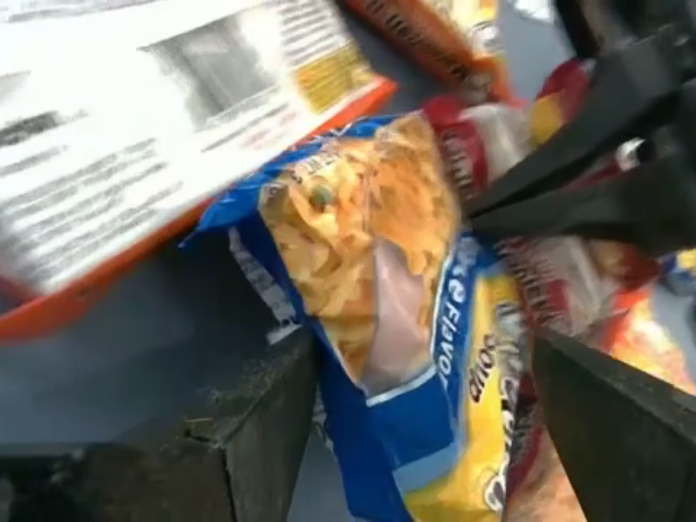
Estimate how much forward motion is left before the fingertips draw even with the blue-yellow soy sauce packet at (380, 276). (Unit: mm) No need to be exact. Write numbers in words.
Six millimetres

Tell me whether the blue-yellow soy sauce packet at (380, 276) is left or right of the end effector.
Left

